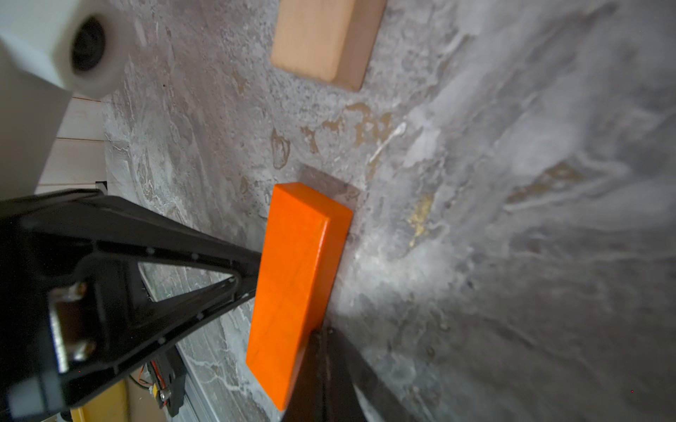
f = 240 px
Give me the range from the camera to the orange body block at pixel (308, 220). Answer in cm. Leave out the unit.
8
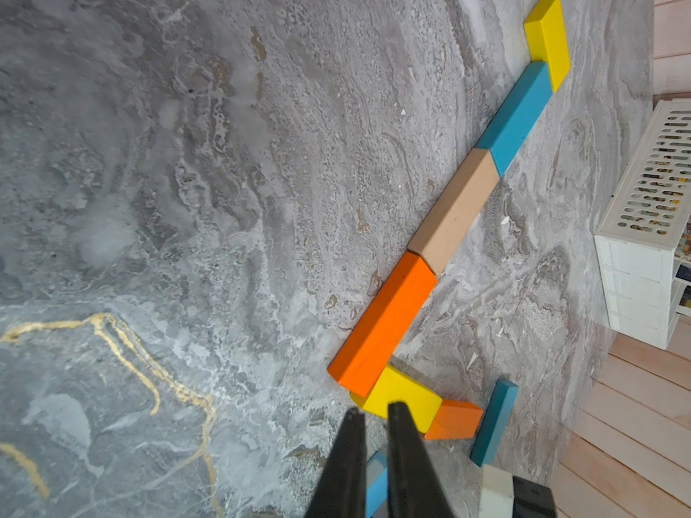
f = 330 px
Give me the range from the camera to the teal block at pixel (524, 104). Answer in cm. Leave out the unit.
25
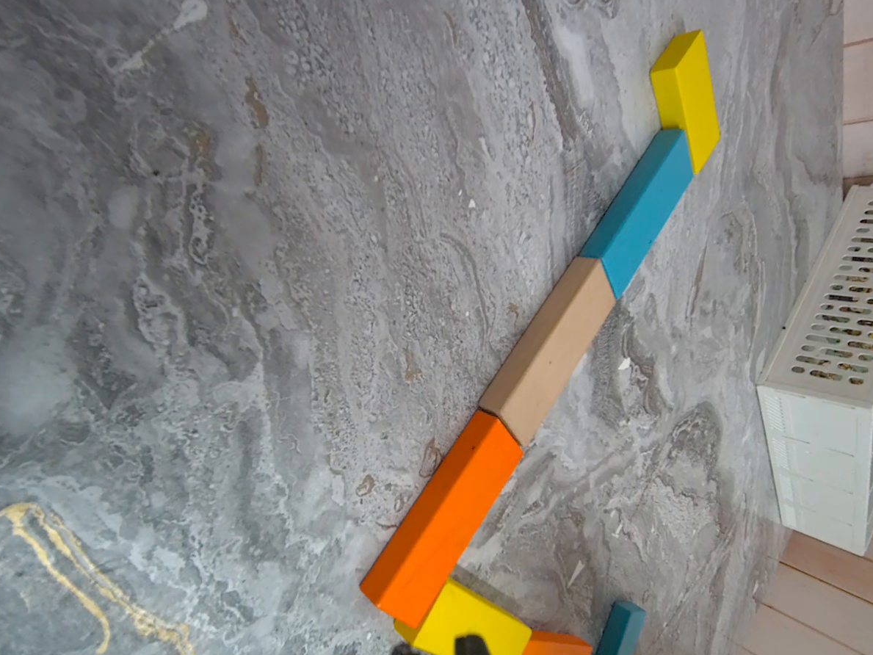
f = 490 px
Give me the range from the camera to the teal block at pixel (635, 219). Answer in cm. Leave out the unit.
25
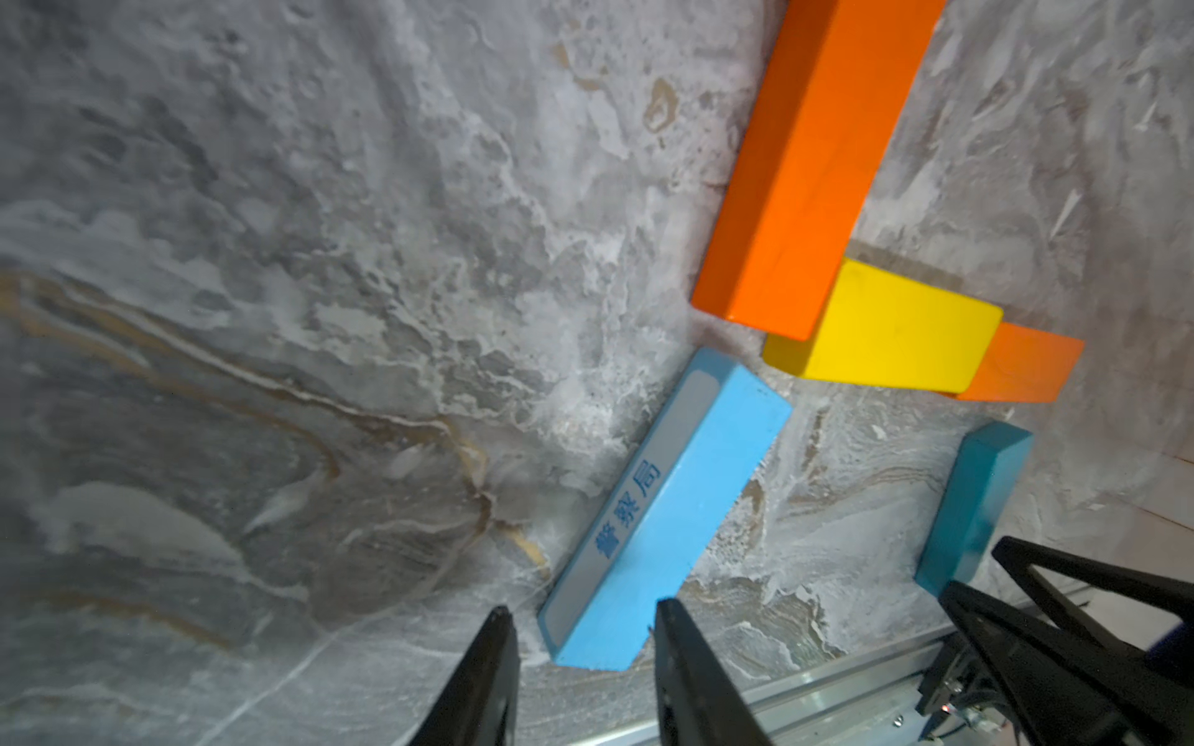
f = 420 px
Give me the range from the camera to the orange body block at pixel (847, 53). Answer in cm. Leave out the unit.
8
